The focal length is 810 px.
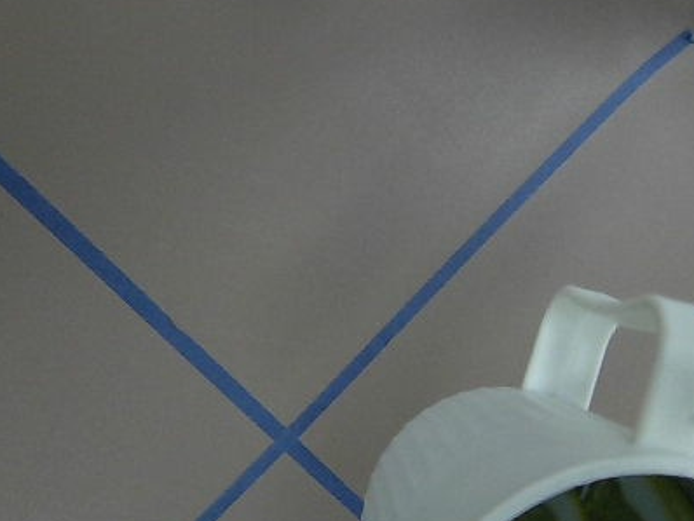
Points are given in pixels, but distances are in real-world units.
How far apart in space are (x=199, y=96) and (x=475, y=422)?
0.242 metres

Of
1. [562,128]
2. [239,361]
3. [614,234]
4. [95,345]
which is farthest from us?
[614,234]

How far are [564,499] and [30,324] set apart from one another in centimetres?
27.6

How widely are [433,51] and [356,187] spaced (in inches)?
3.42

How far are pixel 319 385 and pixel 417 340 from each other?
0.065 m

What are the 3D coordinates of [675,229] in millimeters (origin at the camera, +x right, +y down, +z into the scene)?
(217, -21, 540)

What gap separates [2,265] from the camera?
0.390 metres

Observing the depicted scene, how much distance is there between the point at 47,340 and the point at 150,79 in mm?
140

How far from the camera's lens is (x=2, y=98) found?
37.3 centimetres

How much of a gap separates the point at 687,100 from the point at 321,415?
30.5cm

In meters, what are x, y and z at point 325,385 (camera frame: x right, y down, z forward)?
(-0.013, 0.072, 0.471)

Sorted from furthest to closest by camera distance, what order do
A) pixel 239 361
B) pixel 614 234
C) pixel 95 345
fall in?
1. pixel 614 234
2. pixel 239 361
3. pixel 95 345

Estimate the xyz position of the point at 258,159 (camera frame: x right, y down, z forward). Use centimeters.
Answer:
(-4.6, -5.3, 42.5)

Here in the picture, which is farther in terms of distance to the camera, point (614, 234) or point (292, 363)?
point (614, 234)

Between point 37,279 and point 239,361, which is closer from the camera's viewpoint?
point 37,279

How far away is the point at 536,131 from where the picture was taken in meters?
0.483

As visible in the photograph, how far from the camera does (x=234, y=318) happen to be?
44.1 centimetres

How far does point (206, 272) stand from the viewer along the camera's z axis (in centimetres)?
42.9

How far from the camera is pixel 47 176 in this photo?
0.388 m

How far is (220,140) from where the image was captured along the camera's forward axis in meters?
0.415

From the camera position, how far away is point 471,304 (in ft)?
1.623

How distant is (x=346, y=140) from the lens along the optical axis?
440mm

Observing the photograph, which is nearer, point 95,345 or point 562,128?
point 95,345
